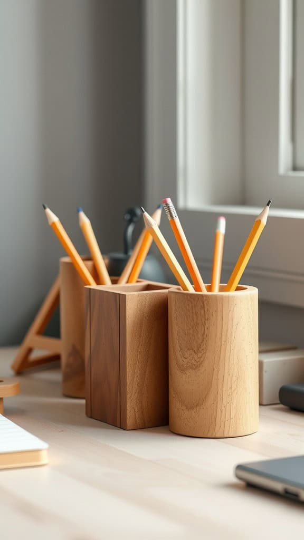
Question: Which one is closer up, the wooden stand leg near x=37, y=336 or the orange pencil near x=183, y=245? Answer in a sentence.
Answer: The orange pencil is closer to the camera.

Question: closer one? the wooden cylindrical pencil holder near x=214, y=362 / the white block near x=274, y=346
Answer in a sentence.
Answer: Pretty sure it's the wooden cylindrical pencil holder.

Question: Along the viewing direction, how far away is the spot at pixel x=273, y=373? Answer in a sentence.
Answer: It's about 101.7 cm away.

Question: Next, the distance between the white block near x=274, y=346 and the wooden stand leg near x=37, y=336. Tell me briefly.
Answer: About 23.7 cm, straight-line.

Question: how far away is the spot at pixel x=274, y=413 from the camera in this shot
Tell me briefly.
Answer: Close to 99.3 cm.

